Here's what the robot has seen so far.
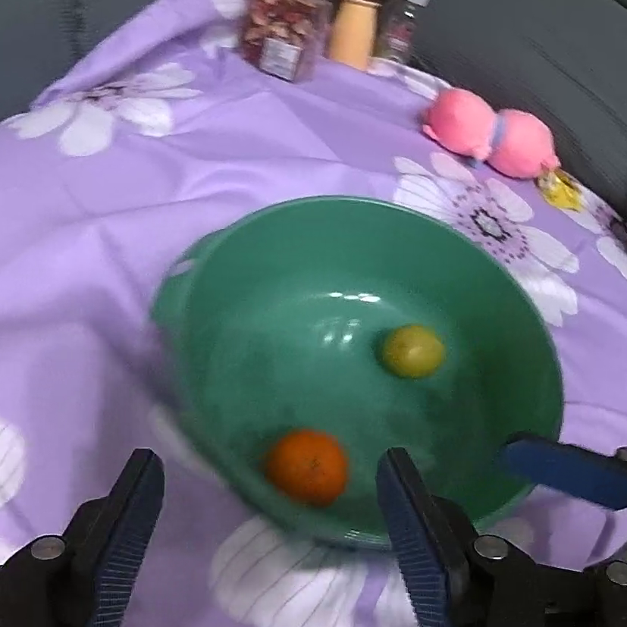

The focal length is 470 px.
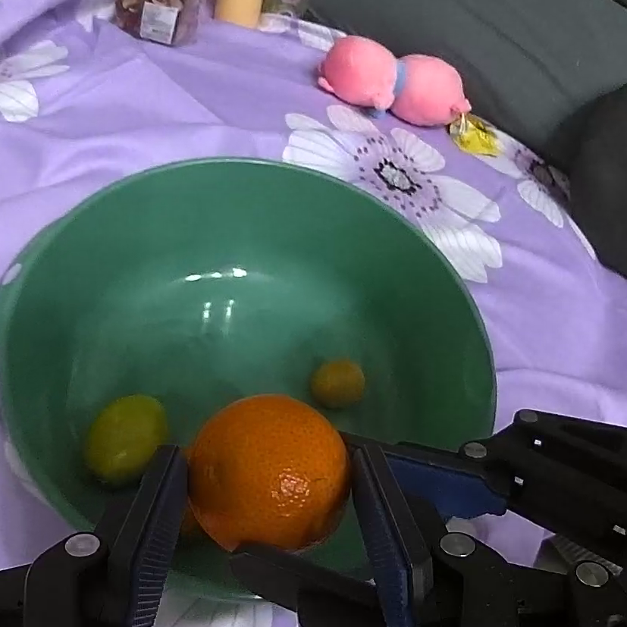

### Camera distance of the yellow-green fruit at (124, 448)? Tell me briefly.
The yellow-green fruit at (124, 448) sits about 7.3 inches away.

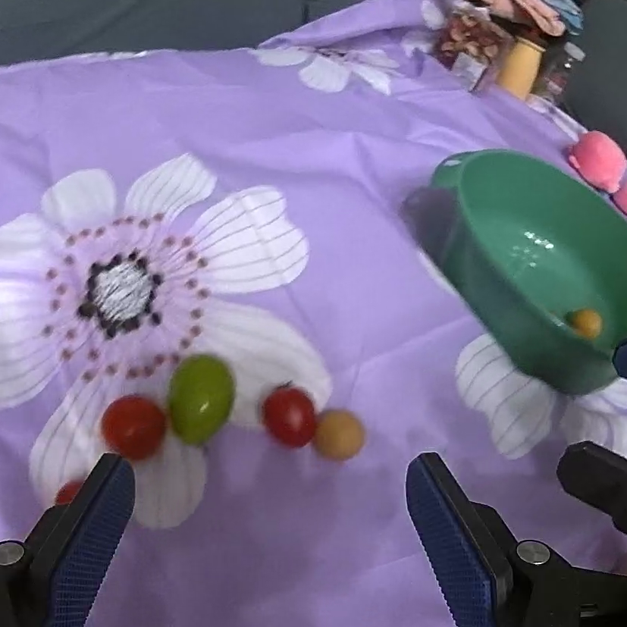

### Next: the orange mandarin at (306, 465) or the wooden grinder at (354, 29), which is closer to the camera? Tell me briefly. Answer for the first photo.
The orange mandarin, I think.

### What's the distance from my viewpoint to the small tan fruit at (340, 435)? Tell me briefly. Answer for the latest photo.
About 8.8 inches from the camera.

